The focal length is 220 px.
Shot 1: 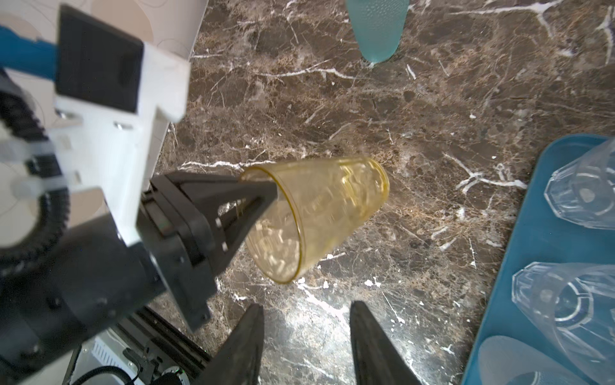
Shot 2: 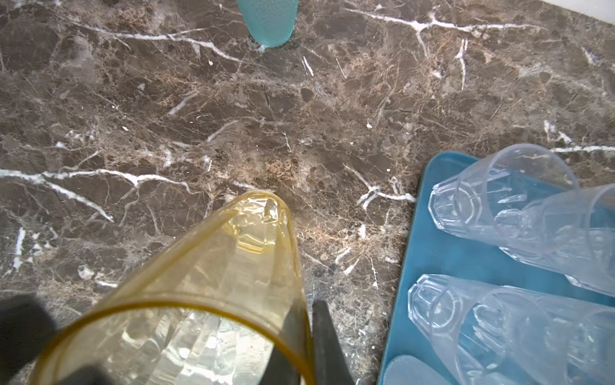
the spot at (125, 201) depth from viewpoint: 23.9 cm
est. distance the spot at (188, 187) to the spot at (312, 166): 14.4 cm
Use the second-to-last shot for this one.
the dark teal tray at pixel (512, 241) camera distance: 24.7 cm
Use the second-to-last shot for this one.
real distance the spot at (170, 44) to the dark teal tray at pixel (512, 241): 72.9 cm
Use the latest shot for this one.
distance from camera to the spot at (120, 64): 25.4 cm
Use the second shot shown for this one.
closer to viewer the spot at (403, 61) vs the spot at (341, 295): the spot at (341, 295)
